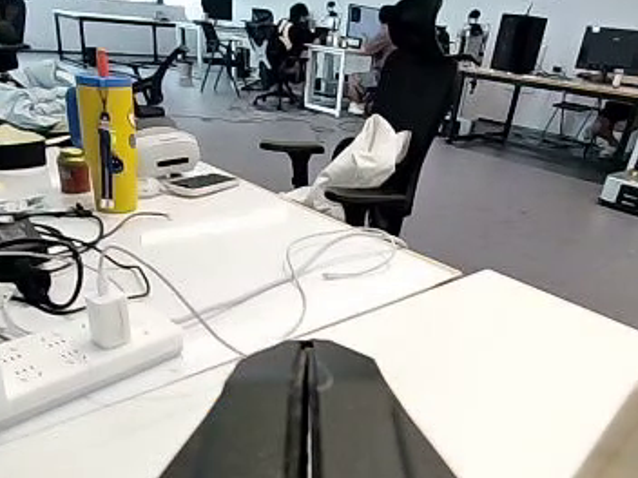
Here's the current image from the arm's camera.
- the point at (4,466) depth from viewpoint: 38.7 centimeters
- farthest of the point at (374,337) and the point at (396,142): The point at (396,142)
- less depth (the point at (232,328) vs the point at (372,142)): The point at (232,328)
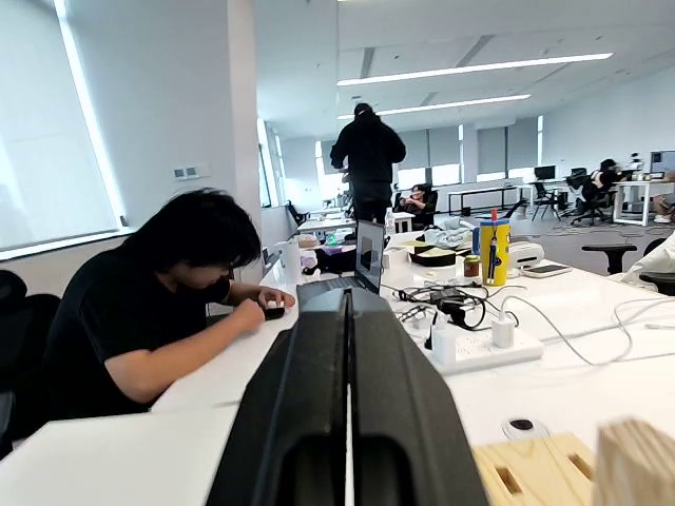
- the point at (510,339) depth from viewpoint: 59.6 centimeters
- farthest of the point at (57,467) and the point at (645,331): The point at (645,331)
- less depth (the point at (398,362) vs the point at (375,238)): The point at (398,362)
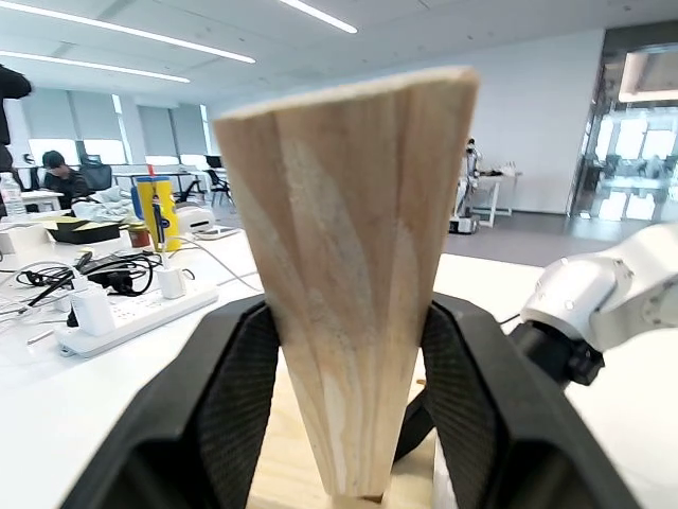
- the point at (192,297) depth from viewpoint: 52.6 centimeters
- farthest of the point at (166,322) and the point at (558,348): The point at (166,322)
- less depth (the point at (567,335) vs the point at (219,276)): The point at (567,335)
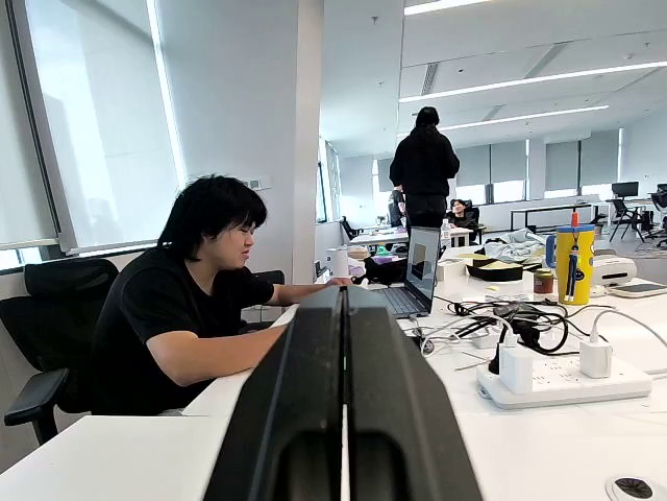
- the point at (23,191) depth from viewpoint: 145.0 centimeters
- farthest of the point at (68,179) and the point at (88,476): The point at (68,179)
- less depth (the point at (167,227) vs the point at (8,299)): The point at (167,227)
